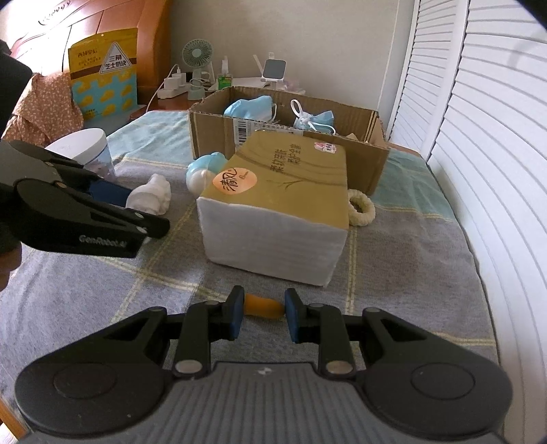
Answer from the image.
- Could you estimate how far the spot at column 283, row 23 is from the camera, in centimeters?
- 68.1 cm.
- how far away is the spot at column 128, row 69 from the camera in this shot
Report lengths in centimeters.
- 64.7 cm.
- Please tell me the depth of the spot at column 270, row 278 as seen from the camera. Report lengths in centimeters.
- 18.6 cm.
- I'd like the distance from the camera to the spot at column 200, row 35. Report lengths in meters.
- 0.755 m.
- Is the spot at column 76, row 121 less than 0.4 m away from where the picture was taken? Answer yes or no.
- No.
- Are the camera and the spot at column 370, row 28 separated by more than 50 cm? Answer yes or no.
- Yes.
